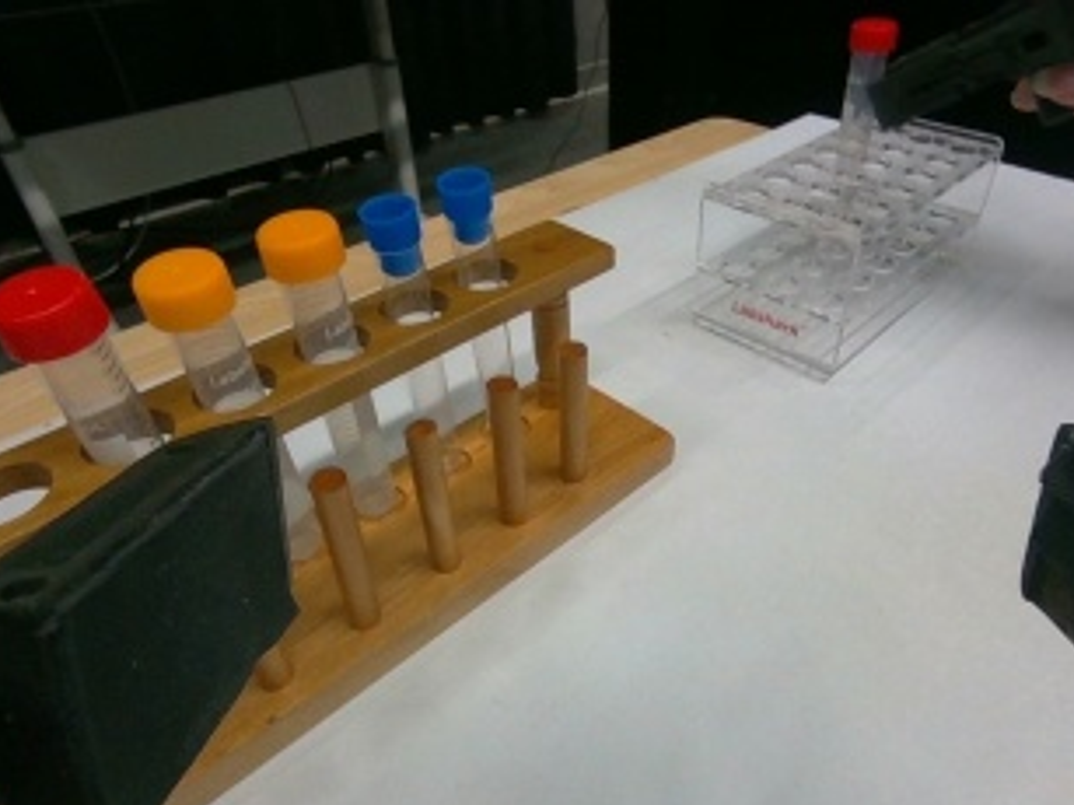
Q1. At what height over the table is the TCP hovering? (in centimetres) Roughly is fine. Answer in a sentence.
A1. I'd estimate 13 centimetres.

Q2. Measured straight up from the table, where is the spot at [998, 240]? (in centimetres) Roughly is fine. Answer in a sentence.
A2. It's 0 centimetres up.

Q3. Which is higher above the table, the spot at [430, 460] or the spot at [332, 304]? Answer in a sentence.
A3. The spot at [332, 304] is higher.

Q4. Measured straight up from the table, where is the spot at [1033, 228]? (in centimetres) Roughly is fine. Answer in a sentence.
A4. Its height is 0 centimetres.

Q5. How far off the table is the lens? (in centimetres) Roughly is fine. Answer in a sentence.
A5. It's 21 centimetres up.

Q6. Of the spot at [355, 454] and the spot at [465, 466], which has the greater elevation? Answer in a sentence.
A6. The spot at [355, 454] is higher.

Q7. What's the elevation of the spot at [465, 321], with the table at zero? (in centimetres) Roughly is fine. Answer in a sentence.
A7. It's 8 centimetres up.

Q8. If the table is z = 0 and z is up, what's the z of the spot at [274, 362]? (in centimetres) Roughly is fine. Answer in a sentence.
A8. It's 9 centimetres up.

